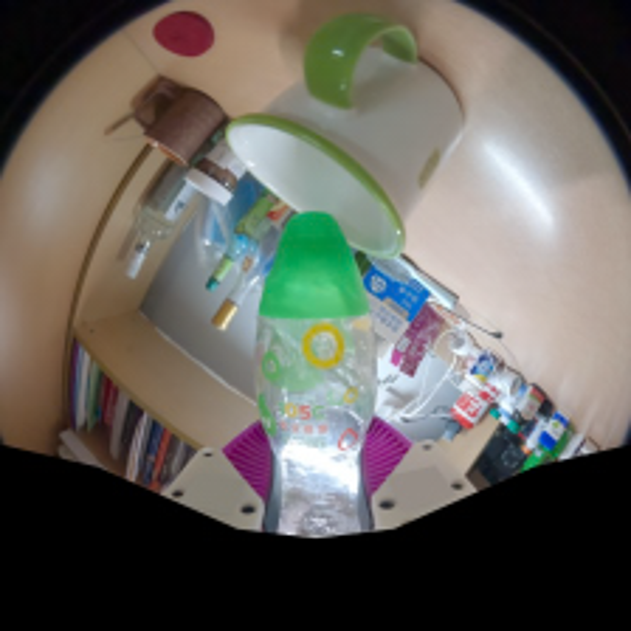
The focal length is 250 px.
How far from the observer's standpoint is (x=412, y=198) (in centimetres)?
8.8

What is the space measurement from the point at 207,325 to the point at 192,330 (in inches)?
2.09

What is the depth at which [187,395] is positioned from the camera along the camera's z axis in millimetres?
430

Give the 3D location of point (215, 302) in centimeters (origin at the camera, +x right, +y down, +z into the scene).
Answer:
(-29.1, -3.4, 67.4)

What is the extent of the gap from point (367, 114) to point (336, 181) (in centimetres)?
7.3

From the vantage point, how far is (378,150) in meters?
0.07

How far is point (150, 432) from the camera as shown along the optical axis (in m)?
0.34

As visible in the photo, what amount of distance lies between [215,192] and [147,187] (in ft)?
0.54

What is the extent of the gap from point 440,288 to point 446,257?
106 millimetres

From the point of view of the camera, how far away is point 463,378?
1.572 feet

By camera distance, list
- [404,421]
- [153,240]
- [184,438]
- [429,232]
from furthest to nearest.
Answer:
[404,421]
[153,240]
[184,438]
[429,232]

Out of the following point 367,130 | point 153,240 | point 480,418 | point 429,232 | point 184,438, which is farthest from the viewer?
point 480,418

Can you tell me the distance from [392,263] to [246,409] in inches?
17.78

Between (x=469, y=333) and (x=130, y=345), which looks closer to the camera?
(x=130, y=345)

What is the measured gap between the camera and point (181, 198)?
0.34 metres

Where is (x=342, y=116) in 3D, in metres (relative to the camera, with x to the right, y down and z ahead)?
(0.009, -0.068, 0.064)

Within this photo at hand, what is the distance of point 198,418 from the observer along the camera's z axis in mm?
394

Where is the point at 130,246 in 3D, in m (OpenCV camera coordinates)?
(-0.366, -0.135, 0.370)

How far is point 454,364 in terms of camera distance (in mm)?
570

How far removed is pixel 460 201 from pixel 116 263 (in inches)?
21.39

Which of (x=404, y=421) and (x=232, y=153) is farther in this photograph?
(x=404, y=421)

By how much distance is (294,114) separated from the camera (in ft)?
0.21

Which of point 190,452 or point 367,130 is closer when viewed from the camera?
point 367,130
